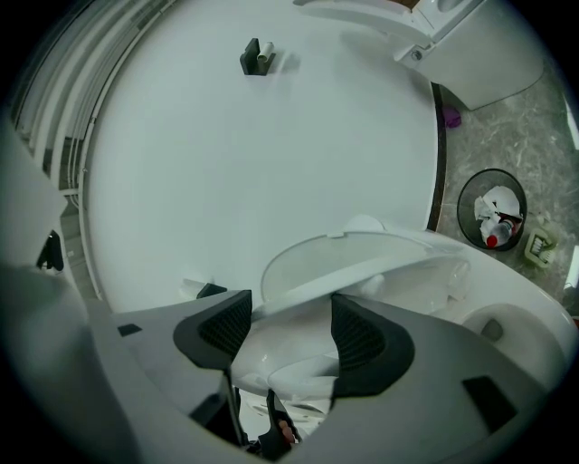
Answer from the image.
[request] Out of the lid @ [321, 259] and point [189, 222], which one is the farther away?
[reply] point [189, 222]
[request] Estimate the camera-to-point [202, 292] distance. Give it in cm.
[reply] 49.2
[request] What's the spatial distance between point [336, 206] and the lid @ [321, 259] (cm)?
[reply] 32.1
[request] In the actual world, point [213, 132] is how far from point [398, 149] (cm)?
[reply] 79.9
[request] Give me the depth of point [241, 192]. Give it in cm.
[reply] 50.0
